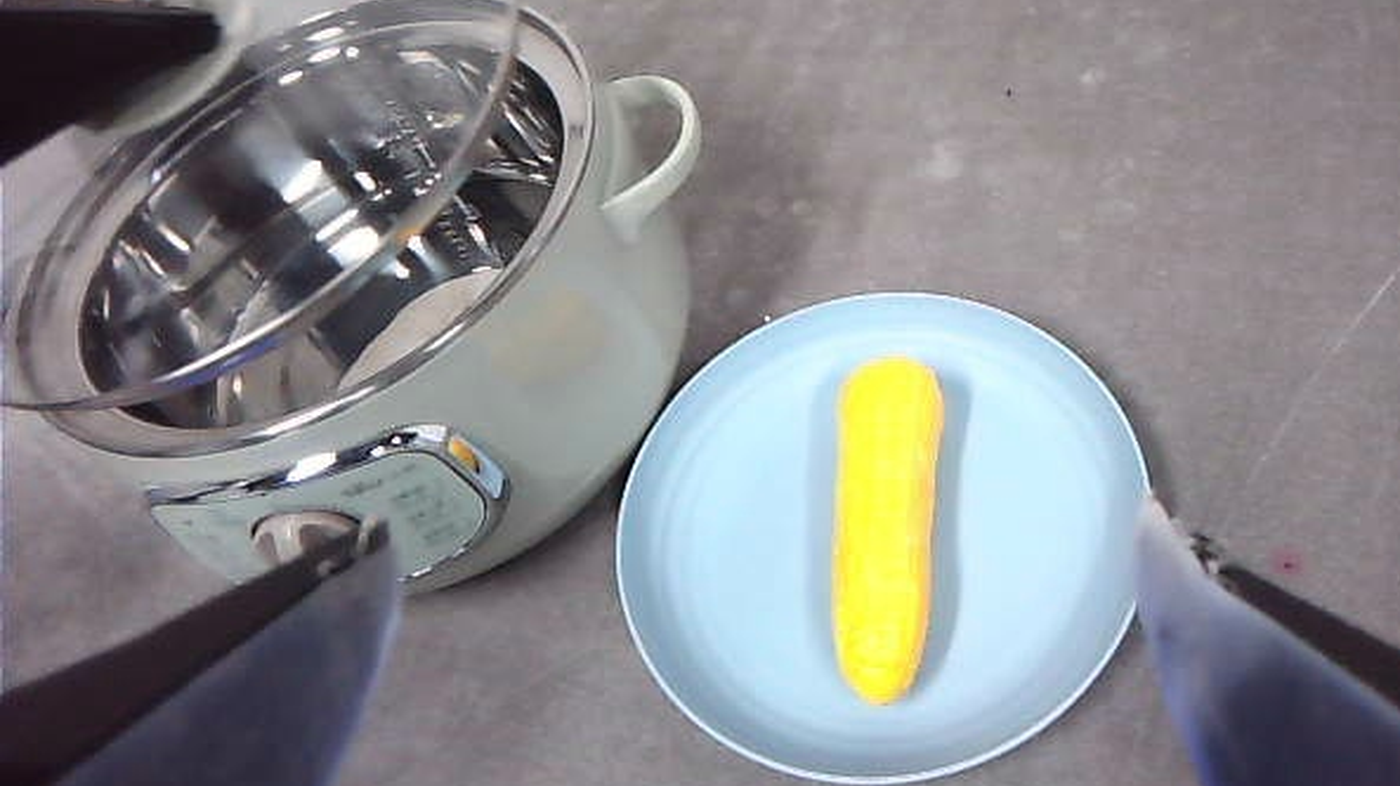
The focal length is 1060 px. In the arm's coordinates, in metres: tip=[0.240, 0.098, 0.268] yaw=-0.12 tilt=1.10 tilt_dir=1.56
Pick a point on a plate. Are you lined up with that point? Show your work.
Plate: at (1016, 586)
Where the gripper would land if it went straight down: below the image
Error right in the image: about 0.039 m
Error up in the image: about 0.119 m
Image right, in the arm's axes = (cos(yaw), sin(yaw)) = (cos(-0.12), sin(-0.12)) = (0.993, -0.120)
Image up, in the arm's axes = (-sin(yaw), cos(yaw)) = (0.120, 0.993)
Move = error right * image right + error up * image up = 0.039 * (0.993, -0.120) + 0.119 * (0.120, 0.993) = (0.053, 0.113) m
New position = tip + move = (0.240, 0.098) + (0.053, 0.113) = (0.293, 0.211) m
Distance to move = sqrt(0.053^2 + 0.113^2) = 0.125 m
Lined up (within 0.02 m)? 0.125 >= 0.02, so no
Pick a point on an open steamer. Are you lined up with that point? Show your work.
Open steamer: at (570, 350)
Where the gripper would land if it went straight down: below the image
Error right in the image: about -0.110 m
Error up in the image: about 0.186 m
Image right, in the arm's axes = (cos(yaw), sin(yaw)) = (cos(-0.12), sin(-0.12)) = (0.993, -0.120)
Image up, in the arm's axes = (-sin(yaw), cos(yaw)) = (0.120, 0.993)
Move = error right * image right + error up * image up = -0.110 * (0.993, -0.120) + 0.186 * (0.120, 0.993) = (-0.087, 0.198) m
New position = tip + move = (0.240, 0.098) + (-0.087, 0.198) = (0.153, 0.296) m
Distance to move = sqrt((-0.087)^2 + 0.198^2) = 0.216 m
Lined up (within 0.02 m)? 0.216 >= 0.02, so no
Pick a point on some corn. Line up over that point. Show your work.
Corn: at (891, 525)
Where the gripper would land if it went straight down: below the image
Error right in the image: about -0.002 m
Error up in the image: about 0.131 m
Image right, in the arm's axes = (cos(yaw), sin(yaw)) = (cos(-0.12), sin(-0.12)) = (0.993, -0.120)
Image up, in the arm's axes = (-sin(yaw), cos(yaw)) = (0.120, 0.993)
Move = error right * image right + error up * image up = -0.002 * (0.993, -0.120) + 0.131 * (0.120, 0.993) = (0.014, 0.130) m
New position = tip + move = (0.240, 0.098) + (0.014, 0.130) = (0.254, 0.228) m
Distance to move = sqrt(0.014^2 + 0.130^2) = 0.131 m
Lined up already (within 0.02 m)? 0.131 >= 0.02, so no
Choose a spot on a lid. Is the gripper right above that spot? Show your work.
Lid: at (263, 135)
Where the gripper would land if it went straight down: below the image
Error right in the image: about -0.262 m
Error up in the image: about 0.315 m
Image right, in the arm's axes = (cos(yaw), sin(yaw)) = (cos(-0.12), sin(-0.12)) = (0.993, -0.120)
Image up, in the arm's axes = (-sin(yaw), cos(yaw)) = (0.120, 0.993)
Move = error right * image right + error up * image up = -0.262 * (0.993, -0.120) + 0.315 * (0.120, 0.993) = (-0.222, 0.344) m
New position = tip + move = (0.240, 0.098) + (-0.222, 0.344) = (0.018, 0.442) m
Distance to move = sqrt((-0.222)^2 + 0.344^2) = 0.409 m
Lined up (within 0.02 m)? 0.409 >= 0.02, so no
